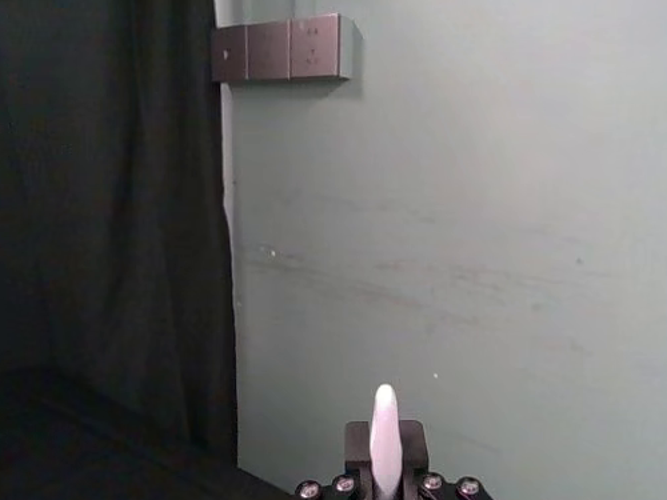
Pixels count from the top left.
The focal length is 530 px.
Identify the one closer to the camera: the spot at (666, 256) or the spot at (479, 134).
the spot at (666, 256)
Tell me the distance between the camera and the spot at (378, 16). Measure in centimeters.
75.1 cm
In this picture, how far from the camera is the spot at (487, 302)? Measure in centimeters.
73.6 cm
